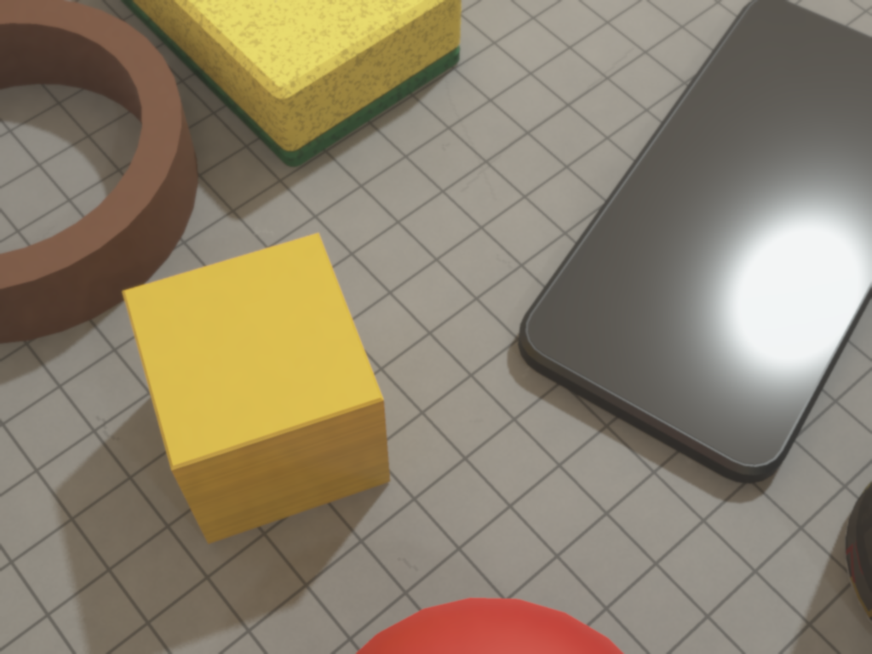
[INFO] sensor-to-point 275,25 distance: 29.6 cm.
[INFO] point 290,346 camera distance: 23.3 cm.
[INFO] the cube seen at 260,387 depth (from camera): 22.8 cm.
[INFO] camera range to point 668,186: 29.9 cm.
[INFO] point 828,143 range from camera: 30.6 cm.
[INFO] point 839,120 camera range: 31.0 cm.
